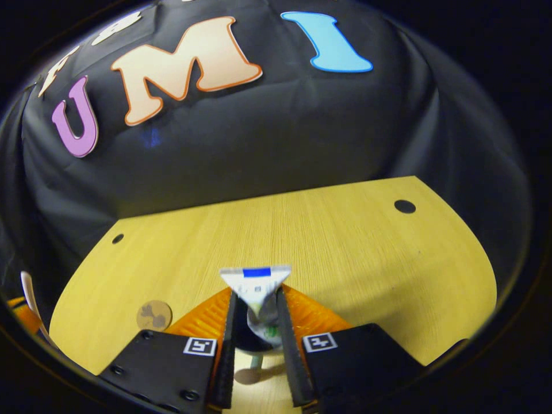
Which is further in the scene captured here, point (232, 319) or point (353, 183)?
point (353, 183)

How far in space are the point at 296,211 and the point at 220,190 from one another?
0.221m

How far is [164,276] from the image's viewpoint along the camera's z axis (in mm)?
295

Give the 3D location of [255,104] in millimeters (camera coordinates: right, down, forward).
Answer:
(-41, -267, 362)

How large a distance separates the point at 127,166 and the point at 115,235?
0.295 metres

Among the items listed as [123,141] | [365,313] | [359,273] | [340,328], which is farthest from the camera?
[123,141]

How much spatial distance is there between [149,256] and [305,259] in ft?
1.170

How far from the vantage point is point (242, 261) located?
313 mm

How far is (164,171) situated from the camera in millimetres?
432

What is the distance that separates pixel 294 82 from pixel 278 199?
0.341m

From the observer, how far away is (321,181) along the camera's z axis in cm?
49.4

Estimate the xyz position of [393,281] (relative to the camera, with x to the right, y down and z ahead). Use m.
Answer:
(0.182, 0.124, 0.217)

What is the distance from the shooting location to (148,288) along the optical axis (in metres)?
0.267

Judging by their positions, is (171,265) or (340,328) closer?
(340,328)

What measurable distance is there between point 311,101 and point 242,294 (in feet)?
1.454

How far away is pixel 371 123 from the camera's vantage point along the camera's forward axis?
1.291 ft

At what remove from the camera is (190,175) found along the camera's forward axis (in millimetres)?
455

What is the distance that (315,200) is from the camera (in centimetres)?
44.5

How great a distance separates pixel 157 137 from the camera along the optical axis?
0.369 m

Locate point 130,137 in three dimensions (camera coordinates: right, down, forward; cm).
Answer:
(-37.7, -21.8, 34.0)

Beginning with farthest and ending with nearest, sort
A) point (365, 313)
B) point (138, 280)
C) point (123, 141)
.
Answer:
point (123, 141) > point (138, 280) > point (365, 313)

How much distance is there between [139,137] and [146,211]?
0.284 metres

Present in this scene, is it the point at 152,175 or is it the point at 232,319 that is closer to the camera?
the point at 232,319
